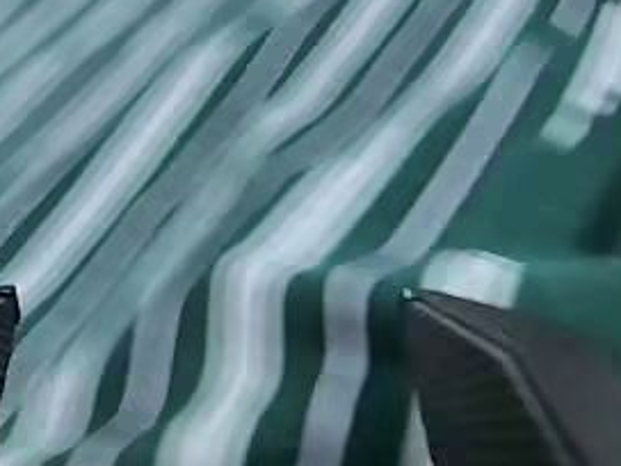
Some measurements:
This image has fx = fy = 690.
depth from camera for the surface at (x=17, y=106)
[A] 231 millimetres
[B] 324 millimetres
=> A
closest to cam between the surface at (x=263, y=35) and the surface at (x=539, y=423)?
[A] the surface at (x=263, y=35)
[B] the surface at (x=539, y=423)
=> B
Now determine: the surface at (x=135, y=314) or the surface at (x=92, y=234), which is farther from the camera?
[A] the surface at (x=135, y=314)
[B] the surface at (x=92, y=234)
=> B
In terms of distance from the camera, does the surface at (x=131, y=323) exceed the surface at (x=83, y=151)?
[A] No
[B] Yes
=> A
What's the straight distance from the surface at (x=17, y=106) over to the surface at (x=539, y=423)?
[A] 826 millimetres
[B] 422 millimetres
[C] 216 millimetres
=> C
